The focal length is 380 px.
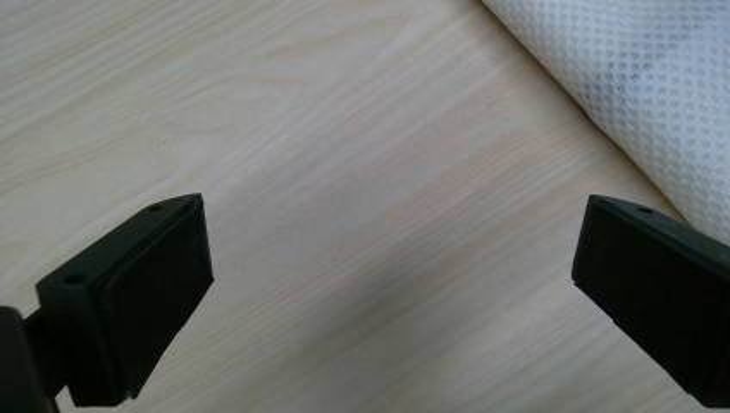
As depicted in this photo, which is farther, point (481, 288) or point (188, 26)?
point (188, 26)

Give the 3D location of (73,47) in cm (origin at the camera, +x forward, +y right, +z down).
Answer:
(18.8, -14.8, -8.1)

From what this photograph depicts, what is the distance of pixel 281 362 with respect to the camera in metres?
0.156

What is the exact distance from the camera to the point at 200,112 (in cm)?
17.7

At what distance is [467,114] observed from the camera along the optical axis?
0.167m

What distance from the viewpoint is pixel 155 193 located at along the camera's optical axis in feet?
0.564

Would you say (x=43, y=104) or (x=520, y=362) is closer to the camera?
(x=520, y=362)

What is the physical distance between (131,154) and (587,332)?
0.216m

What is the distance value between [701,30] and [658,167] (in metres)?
0.067

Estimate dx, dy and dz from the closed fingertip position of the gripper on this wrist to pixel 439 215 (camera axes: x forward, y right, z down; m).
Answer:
(0.053, 0.023, 0.002)

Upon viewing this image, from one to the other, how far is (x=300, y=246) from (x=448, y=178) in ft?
0.237

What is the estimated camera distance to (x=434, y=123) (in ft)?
0.550

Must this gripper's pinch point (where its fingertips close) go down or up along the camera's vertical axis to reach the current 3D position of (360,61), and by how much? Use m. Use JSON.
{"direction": "up", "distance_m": 0.070}

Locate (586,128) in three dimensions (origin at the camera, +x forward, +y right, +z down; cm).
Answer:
(16.8, 10.0, -3.6)

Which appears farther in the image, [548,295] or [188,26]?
[188,26]

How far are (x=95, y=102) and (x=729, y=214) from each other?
28.6 cm

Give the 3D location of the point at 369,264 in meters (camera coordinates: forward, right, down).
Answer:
(0.162, 0.002, 0.025)

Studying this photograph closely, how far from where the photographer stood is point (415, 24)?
0.579ft

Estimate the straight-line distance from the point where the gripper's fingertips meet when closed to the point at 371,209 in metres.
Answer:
0.055

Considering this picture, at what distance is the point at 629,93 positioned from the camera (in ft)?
0.522

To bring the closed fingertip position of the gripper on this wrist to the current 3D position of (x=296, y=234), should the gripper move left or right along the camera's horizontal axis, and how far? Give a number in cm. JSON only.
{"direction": "left", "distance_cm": 4.0}

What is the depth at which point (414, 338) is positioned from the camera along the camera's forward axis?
155 millimetres

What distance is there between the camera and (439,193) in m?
0.166

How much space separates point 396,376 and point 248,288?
7.3 cm

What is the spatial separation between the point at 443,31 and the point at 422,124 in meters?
0.047
